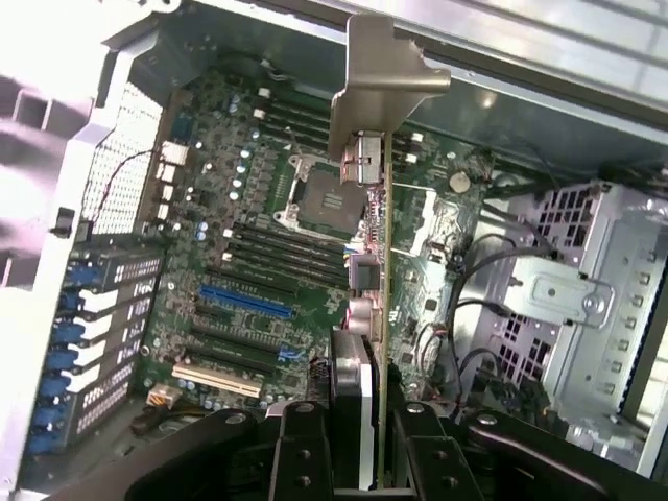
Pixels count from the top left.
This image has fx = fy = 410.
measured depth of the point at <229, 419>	9.9 cm
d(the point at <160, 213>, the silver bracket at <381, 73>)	33.1 cm
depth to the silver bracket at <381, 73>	9.5 cm
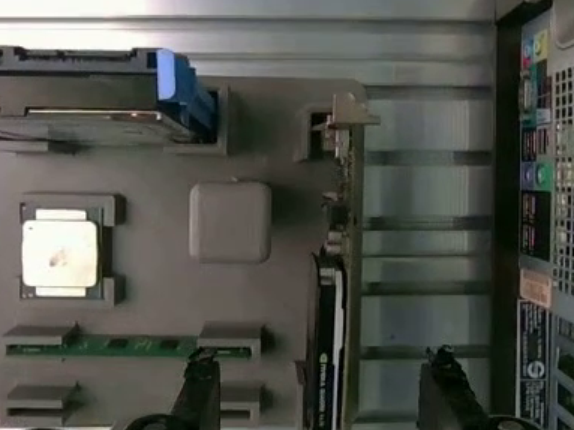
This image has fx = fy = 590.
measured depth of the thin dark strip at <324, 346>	28.1 cm
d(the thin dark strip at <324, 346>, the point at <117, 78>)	15.5 cm
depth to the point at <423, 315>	36.3 cm
